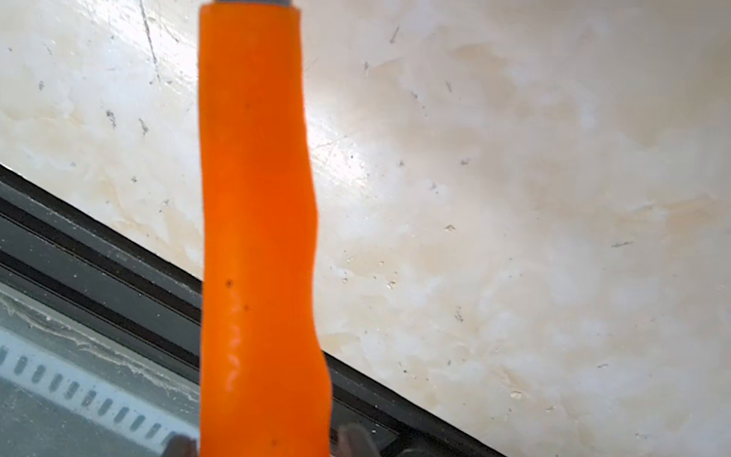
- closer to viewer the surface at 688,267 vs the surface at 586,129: surface at 586,129
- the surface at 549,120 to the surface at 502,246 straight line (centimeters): 5.7
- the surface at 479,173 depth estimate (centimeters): 22.0
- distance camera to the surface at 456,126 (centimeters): 20.7
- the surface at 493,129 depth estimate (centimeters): 20.9
